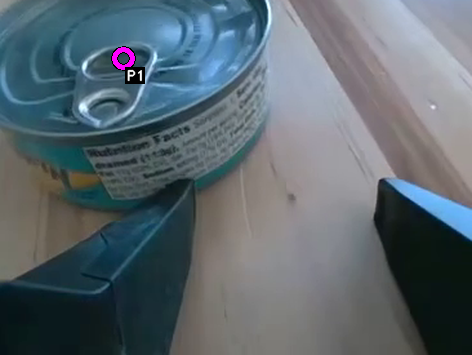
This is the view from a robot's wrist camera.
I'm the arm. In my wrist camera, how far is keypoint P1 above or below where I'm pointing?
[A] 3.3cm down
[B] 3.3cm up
[B]
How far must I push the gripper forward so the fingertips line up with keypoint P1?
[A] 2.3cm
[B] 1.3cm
[B]
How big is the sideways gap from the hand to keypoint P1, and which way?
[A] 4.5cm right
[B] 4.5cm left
[B]
